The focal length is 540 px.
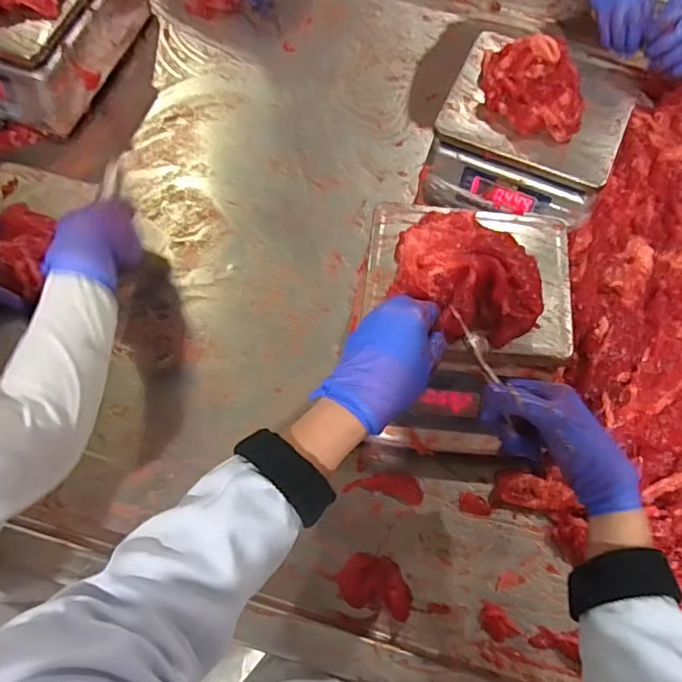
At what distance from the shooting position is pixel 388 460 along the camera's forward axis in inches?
23.98

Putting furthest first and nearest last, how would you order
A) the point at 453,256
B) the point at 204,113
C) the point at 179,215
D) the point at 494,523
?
the point at 204,113, the point at 179,215, the point at 494,523, the point at 453,256

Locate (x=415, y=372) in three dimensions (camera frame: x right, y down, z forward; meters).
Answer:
(0.061, 0.026, 0.423)

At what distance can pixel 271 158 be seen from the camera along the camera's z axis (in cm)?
83.9

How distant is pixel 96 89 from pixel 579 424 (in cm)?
83.1

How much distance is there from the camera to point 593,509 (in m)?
0.393

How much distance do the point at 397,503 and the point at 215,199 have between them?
49.8cm

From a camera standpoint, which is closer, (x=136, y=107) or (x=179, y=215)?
(x=179, y=215)

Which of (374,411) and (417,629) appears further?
(417,629)

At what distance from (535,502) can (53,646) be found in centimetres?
45.9

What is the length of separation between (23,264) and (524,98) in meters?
0.628

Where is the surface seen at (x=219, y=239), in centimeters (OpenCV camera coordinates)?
(-15.8, -13.3, 78.3)

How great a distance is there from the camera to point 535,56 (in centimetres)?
65.0

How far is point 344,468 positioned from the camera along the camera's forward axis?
59.9 centimetres

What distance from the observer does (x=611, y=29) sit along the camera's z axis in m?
0.699

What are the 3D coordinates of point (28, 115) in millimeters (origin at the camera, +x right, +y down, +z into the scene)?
(-415, -298, 839)

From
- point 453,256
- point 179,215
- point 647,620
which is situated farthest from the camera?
point 179,215

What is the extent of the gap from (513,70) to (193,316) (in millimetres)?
491

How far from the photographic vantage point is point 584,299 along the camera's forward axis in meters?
0.616

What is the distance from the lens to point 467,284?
490mm

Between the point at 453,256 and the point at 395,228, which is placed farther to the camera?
the point at 395,228

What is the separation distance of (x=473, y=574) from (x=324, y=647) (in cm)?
17.2

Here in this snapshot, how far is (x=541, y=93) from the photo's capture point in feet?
2.142
